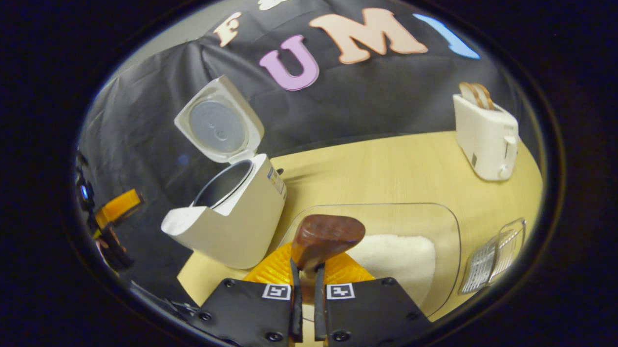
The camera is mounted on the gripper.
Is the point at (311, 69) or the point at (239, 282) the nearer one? The point at (239, 282).
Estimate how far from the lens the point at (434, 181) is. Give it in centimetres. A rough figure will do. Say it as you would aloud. Twenty-six centimetres.
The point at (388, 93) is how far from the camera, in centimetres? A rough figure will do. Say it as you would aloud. Forty-five centimetres.
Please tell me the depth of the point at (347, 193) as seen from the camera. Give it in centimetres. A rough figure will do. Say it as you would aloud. Thirty-five centimetres.
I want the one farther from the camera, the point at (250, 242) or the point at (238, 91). The point at (238, 91).
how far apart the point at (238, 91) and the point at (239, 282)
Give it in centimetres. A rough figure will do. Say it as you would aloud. Forty centimetres.
